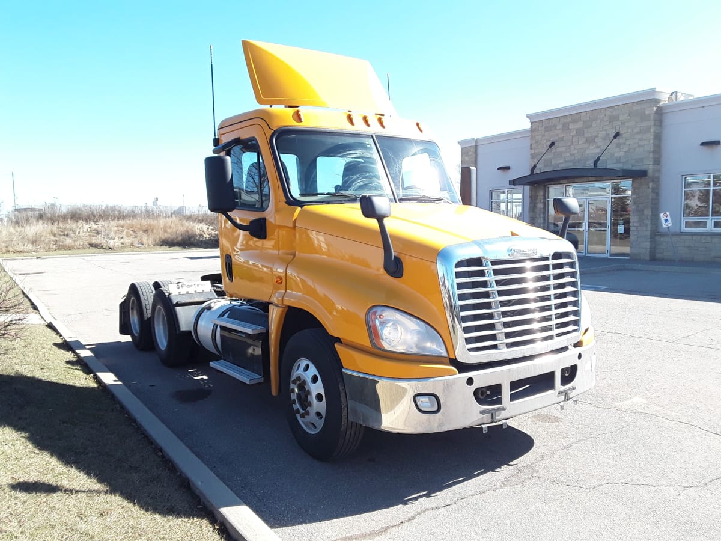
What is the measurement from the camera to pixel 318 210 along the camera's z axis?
462 centimetres

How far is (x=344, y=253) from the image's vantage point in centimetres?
424

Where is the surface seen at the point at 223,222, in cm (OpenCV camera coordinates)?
(-141, -50, 591)

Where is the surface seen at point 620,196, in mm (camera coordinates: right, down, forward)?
(10535, -2984, 23156)

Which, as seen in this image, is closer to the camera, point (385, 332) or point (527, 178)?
point (385, 332)

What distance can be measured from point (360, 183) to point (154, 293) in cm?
399

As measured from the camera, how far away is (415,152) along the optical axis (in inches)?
215

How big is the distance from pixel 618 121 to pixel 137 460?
2280cm

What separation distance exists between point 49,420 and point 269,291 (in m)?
2.18

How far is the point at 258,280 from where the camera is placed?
518cm

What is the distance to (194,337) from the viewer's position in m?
6.53

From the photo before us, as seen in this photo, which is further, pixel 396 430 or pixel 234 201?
pixel 234 201

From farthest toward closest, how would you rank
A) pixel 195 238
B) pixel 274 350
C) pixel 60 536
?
pixel 195 238 → pixel 274 350 → pixel 60 536

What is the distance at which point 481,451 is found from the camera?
179 inches

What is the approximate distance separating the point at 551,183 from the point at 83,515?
80.8 ft

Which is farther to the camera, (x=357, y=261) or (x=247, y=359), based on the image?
(x=247, y=359)

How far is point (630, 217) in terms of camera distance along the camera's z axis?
22562mm

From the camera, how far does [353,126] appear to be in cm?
524

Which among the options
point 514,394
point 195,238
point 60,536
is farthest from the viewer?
point 195,238

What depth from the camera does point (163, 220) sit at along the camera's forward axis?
42.8 meters

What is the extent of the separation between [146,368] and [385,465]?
4129mm

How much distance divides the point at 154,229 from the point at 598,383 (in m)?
38.9

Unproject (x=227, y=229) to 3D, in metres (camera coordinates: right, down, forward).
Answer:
(-1.36, -0.41, 5.84)
